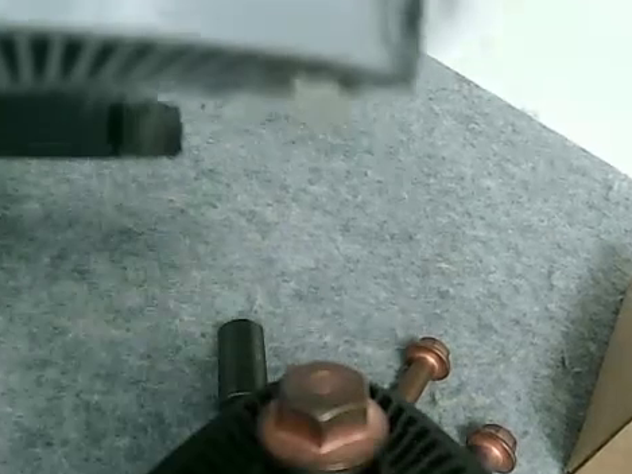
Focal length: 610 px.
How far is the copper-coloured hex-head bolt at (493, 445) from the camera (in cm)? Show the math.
True size ≈ 1.8 cm
Edges: (477, 429), (513, 465)
Apparent size = √((513 − 477)² + (465 − 429)²) = 51 px
Distance from the camera = focal length × true size ÷ apparent size = 610 × 1.8 ÷ 51 = 21.5 cm
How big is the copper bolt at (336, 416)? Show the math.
True size ≈ 2.2 cm
Edges: (262, 416), (386, 416)
Apparent size = 386 − 262 = 124 px
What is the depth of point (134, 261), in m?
0.255
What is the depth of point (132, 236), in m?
0.265
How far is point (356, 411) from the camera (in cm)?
10.2
